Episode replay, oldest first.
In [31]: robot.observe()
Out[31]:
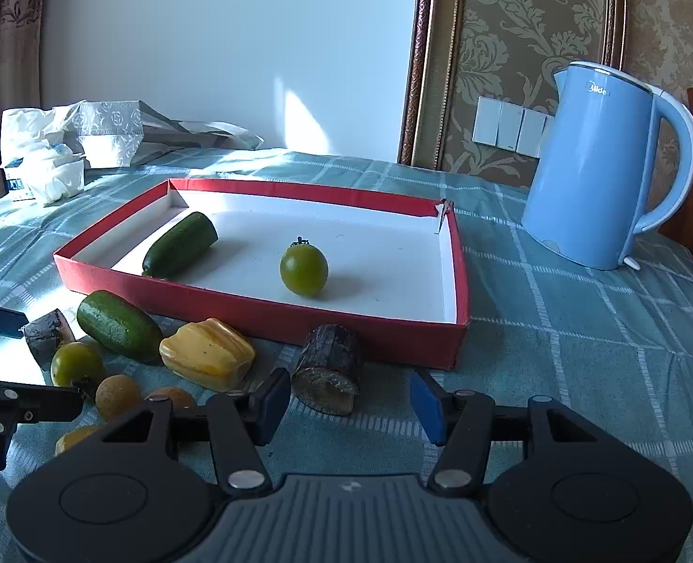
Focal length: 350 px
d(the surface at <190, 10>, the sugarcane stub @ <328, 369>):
90.6 cm
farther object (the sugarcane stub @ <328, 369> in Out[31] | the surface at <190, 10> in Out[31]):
The surface at <190, 10> in Out[31]
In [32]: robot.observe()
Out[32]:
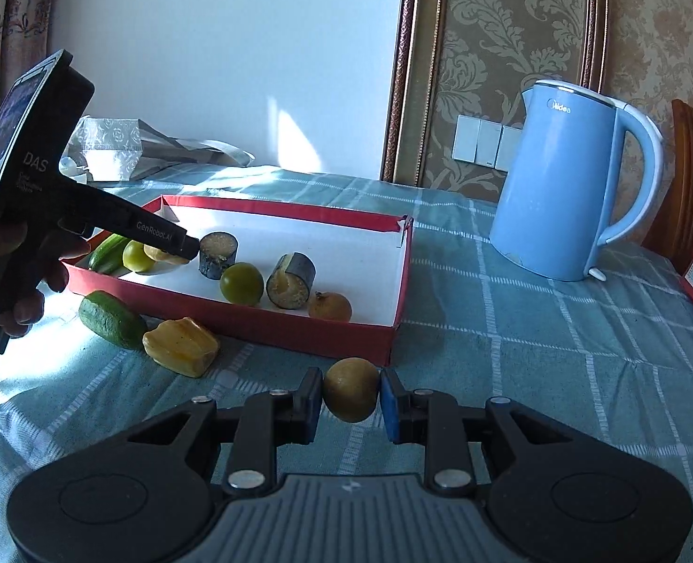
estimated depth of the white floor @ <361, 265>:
34.4 cm
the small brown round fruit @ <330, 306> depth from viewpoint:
24.6 cm
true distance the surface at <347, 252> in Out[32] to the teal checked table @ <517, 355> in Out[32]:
19.5 cm
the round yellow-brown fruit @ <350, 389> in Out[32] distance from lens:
12.7 cm
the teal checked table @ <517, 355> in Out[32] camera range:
25.4 cm
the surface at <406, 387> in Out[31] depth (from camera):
19.0 cm
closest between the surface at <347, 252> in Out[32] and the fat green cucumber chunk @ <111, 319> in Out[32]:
The fat green cucumber chunk @ <111, 319> in Out[32]
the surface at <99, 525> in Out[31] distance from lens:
3.5 cm
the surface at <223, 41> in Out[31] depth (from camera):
63.8 cm
